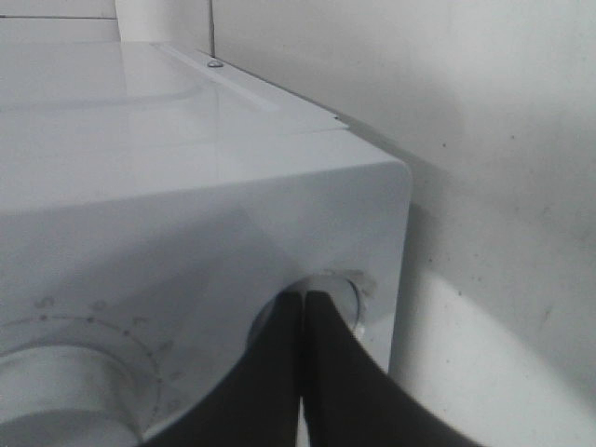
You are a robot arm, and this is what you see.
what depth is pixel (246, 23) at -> 0.273 m
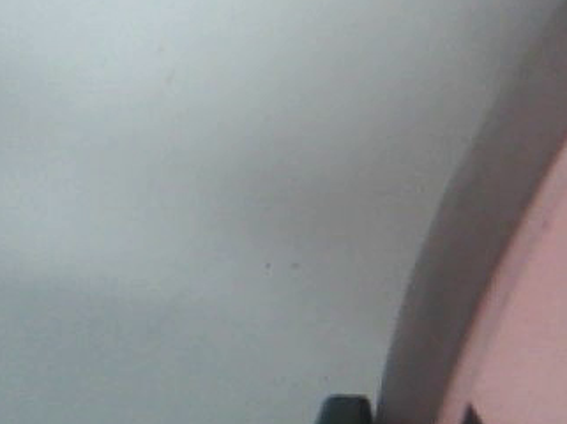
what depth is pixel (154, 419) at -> 0.216 m
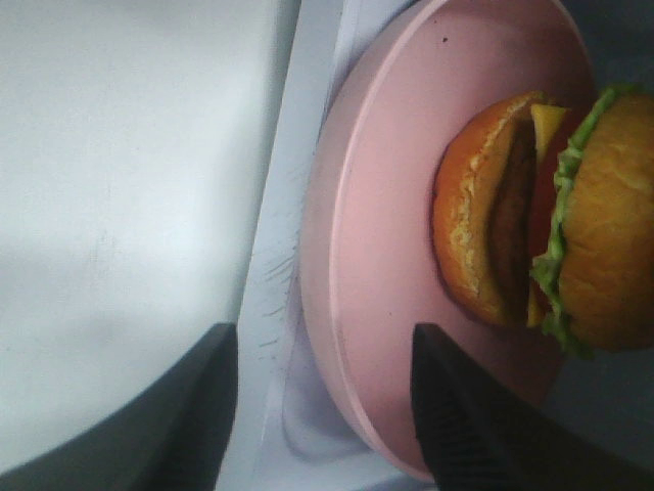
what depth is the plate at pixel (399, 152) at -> 0.214 m
